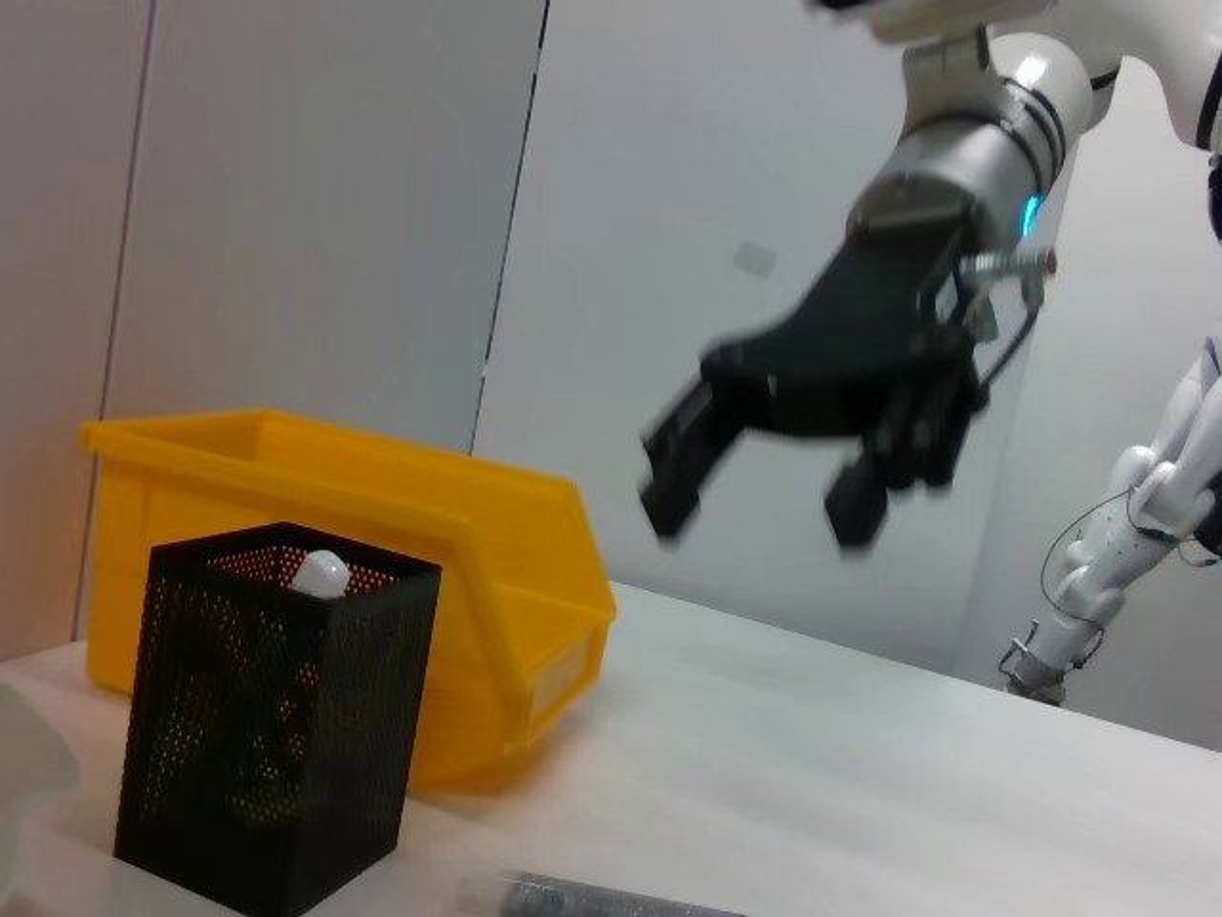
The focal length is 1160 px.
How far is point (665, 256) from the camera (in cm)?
89.6
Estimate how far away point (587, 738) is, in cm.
58.1
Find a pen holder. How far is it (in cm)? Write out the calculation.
Pixel: (277, 696)
Edge pixels: (134, 699), (411, 742)
Size in pixels = sqrt((411 - 134)**2 + (742 - 699)**2) = 280 px
Actual size ~ 9.6 cm
Depth = focal length * actual size / size in pixels = 1160 * 9.6 / 280 = 39.8 cm
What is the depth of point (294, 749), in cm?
36.7
